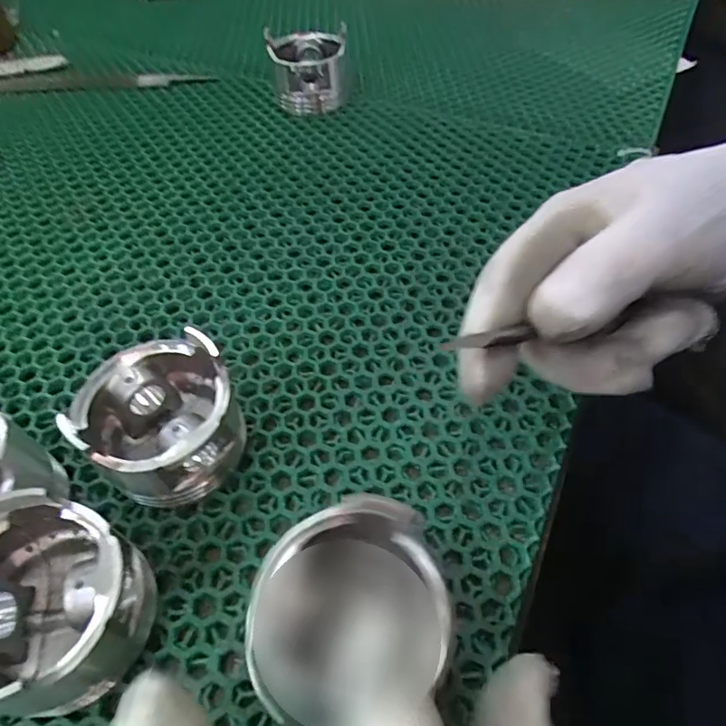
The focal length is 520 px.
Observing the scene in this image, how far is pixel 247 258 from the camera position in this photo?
328 mm

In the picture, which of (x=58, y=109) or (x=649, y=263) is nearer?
(x=649, y=263)

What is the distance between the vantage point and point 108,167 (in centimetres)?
39.1

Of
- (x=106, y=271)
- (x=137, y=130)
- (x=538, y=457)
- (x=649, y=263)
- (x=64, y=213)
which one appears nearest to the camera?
(x=649, y=263)

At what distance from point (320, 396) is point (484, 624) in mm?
126

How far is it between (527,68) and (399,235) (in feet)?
0.885

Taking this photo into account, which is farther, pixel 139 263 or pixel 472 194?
pixel 472 194

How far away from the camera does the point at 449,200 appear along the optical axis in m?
0.358

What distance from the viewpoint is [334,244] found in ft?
1.092

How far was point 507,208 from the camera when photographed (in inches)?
13.77

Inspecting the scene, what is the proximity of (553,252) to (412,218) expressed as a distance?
0.177m

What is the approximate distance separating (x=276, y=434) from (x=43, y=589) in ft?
0.366

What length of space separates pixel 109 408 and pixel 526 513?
0.192 metres

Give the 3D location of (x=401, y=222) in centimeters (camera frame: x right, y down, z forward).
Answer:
(2.5, -9.3, 34.4)

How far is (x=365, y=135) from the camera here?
411mm

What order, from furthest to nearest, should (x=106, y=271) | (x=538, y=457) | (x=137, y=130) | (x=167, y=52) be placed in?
(x=167, y=52) → (x=137, y=130) → (x=106, y=271) → (x=538, y=457)

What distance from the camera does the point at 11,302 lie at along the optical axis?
311 mm

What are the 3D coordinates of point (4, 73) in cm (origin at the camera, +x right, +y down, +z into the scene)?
(-32.7, -26.3, 47.3)

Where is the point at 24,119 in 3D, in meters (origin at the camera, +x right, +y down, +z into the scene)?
(-0.282, -0.203, 0.433)

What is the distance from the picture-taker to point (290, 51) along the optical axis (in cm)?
42.3

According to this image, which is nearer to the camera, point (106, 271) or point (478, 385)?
point (478, 385)

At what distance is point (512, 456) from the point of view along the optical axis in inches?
9.62

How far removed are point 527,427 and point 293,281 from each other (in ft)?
0.521
